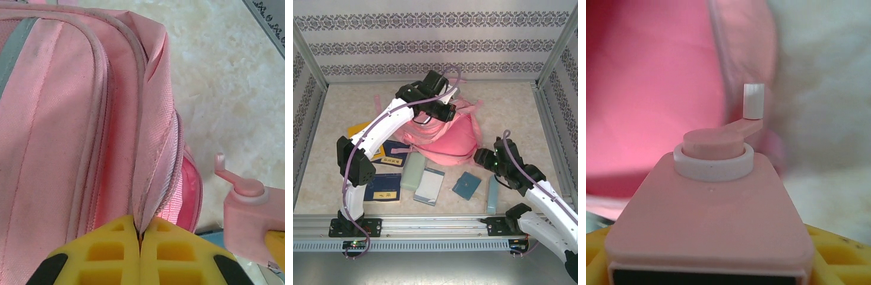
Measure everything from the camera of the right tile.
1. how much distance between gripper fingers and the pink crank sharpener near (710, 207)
2.9 cm.
